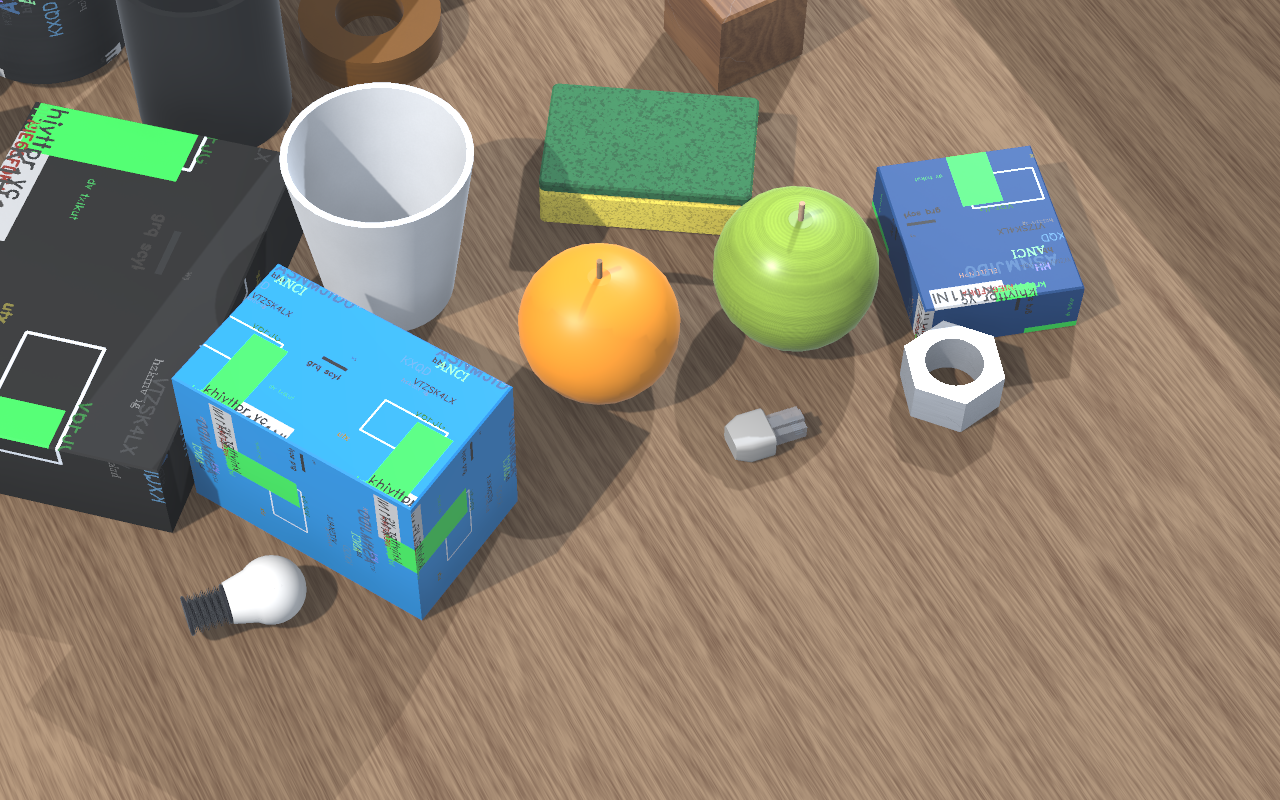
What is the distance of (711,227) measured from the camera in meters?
1.139

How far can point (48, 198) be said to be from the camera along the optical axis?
109.4 cm

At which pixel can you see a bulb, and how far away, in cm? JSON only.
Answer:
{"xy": [250, 596], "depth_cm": 100.4}

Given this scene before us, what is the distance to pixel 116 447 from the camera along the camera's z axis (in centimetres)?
101.8

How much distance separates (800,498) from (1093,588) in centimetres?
12.5

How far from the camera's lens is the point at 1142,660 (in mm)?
1019

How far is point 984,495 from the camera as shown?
3.493ft

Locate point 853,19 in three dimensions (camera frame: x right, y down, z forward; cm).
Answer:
(10.2, -18.1, 122.6)

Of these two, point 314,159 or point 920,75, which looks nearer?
point 314,159

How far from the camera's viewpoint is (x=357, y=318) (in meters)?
1.013

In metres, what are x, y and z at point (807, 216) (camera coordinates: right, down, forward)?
(0.070, -0.076, 1.067)

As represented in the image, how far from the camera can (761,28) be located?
1.177 meters

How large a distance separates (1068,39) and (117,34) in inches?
17.57

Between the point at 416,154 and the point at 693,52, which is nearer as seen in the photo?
the point at 416,154

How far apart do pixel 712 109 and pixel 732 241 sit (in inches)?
4.00

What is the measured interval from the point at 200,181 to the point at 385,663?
0.233 m

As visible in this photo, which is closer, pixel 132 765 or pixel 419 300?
pixel 132 765

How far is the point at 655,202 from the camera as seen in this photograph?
3.706 ft
